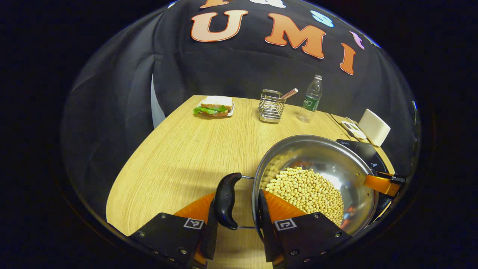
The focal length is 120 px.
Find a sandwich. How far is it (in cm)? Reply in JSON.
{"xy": [216, 105], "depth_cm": 38.7}
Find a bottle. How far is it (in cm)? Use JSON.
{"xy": [314, 89], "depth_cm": 36.5}
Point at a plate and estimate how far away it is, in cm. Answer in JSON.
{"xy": [229, 114], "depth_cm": 41.6}
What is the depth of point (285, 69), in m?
0.548
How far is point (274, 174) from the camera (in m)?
0.197
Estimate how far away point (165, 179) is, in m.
0.194
